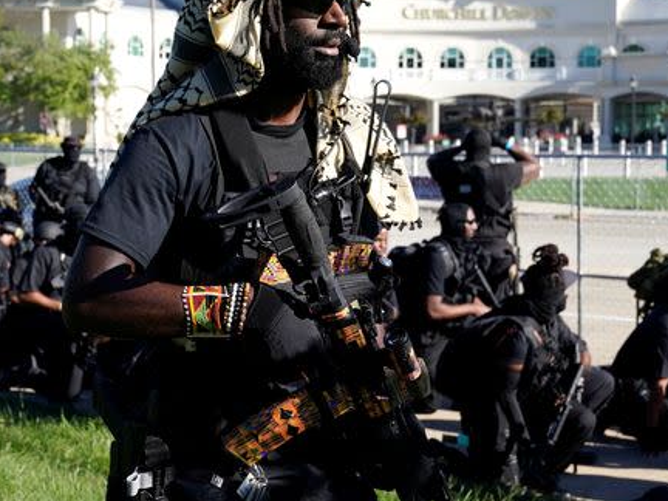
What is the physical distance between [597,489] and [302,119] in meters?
5.07

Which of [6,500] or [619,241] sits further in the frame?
[619,241]

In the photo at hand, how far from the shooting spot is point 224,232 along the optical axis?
2.68m

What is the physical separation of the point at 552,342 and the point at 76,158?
349 inches

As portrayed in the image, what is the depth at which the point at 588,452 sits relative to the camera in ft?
27.0

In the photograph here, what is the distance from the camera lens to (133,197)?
8.58 ft

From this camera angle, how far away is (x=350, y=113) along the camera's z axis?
307 cm

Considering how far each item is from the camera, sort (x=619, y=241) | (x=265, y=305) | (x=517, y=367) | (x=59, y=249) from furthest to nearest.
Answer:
(x=619, y=241) → (x=59, y=249) → (x=517, y=367) → (x=265, y=305)

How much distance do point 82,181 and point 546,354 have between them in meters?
8.62

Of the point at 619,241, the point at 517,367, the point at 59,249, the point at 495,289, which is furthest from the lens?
the point at 619,241

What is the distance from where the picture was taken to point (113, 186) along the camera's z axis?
2623 mm

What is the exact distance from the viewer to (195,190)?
8.83 ft

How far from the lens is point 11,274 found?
10.2m

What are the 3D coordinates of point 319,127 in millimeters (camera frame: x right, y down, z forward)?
(-34, -286, 2954)

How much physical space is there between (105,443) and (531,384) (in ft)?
8.25

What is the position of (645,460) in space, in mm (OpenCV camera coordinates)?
(1967, 1323, 8072)

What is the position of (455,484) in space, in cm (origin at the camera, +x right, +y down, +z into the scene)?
(65, 125, 680)

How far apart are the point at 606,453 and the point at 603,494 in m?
0.95

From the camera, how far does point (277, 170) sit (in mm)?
2820

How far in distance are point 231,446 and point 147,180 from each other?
58 cm

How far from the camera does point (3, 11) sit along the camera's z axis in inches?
2857

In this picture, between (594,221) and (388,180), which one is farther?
(594,221)

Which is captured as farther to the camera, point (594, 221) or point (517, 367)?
point (594, 221)
